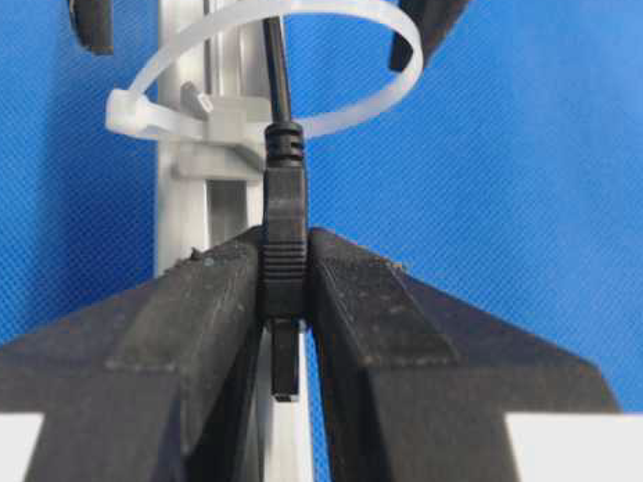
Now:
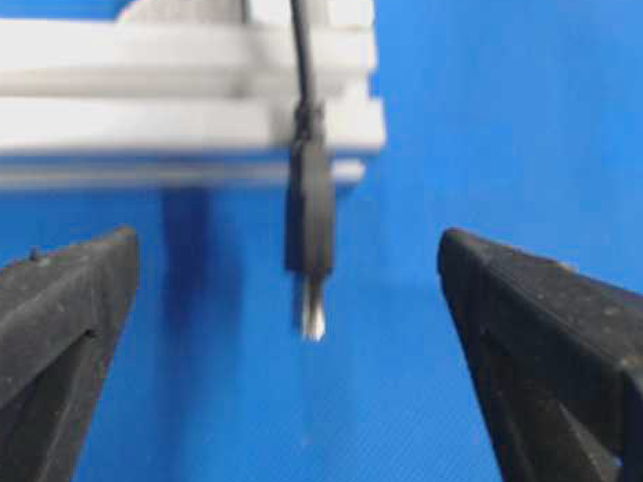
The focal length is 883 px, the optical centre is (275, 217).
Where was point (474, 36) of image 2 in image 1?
out of view
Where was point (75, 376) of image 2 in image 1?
on the gripper
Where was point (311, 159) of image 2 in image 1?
moved
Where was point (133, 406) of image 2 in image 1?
out of view
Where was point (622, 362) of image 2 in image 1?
on the gripper
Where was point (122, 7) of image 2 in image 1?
out of view
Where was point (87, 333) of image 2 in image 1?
on the gripper
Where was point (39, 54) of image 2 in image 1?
out of view
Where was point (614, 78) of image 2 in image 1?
out of view
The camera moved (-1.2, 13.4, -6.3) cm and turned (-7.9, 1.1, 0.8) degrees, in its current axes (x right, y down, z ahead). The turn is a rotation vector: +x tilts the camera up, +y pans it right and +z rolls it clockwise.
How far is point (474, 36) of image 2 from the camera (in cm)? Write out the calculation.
In image 1: out of view, so can't triangulate
Estimated depth ~ 24.3 cm
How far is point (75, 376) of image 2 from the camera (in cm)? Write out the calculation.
In image 1: it moves with the camera, so can't triangulate
Estimated depth ~ 13.0 cm
